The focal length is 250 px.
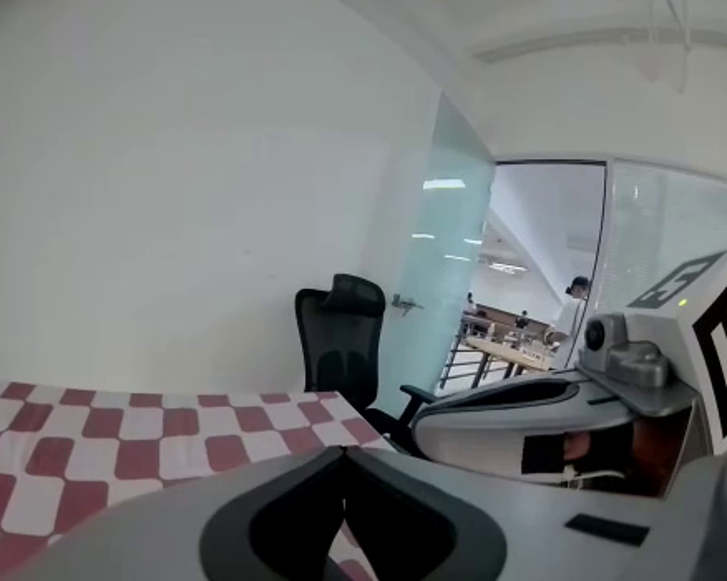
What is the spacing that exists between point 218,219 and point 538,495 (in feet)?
3.487

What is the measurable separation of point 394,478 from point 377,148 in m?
1.439

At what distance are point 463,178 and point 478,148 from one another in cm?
34.2

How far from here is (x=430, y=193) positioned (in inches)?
59.62

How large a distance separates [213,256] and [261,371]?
1.827 feet

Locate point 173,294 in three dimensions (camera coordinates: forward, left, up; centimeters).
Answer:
(79.2, 70.7, 0.2)

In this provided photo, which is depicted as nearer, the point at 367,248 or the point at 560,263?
the point at 367,248

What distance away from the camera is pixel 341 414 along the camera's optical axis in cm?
53.5

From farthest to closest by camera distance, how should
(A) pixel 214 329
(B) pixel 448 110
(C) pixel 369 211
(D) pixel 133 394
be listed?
(B) pixel 448 110, (C) pixel 369 211, (A) pixel 214 329, (D) pixel 133 394

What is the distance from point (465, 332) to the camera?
9.051ft

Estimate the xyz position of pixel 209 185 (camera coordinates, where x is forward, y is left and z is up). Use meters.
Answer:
(0.817, 0.559, 0.410)

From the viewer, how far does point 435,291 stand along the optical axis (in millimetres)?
1707

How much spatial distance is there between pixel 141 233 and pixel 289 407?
79.5 centimetres

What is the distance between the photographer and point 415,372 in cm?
176.1

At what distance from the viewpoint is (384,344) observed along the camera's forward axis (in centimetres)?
148.0

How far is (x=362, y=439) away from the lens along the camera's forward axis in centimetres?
45.7

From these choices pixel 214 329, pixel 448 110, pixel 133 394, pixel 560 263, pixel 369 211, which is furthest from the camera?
pixel 560 263

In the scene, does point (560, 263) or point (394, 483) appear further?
point (560, 263)

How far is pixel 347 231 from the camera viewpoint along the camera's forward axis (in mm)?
1248

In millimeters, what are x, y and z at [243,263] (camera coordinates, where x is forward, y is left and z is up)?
(954, 484, 120)

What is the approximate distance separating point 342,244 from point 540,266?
320.9 centimetres

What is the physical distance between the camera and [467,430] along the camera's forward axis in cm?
10.8

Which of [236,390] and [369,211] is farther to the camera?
[369,211]
